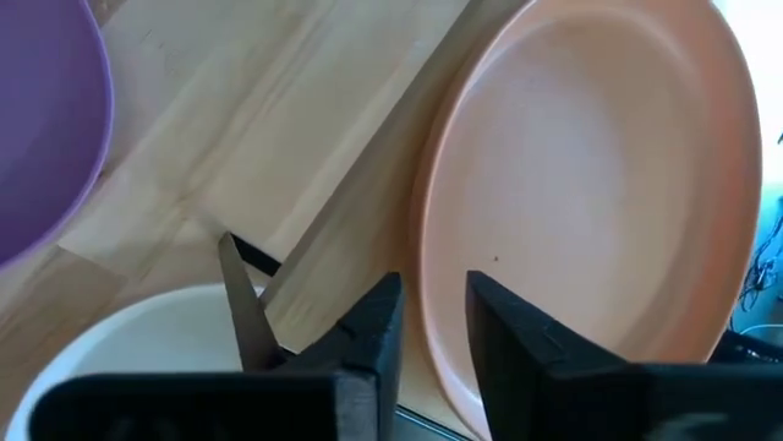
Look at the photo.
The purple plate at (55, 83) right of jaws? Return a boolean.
false
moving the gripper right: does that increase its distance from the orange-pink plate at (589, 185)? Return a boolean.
false
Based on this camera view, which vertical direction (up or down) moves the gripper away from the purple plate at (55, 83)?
down
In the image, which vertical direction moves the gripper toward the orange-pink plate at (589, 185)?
up
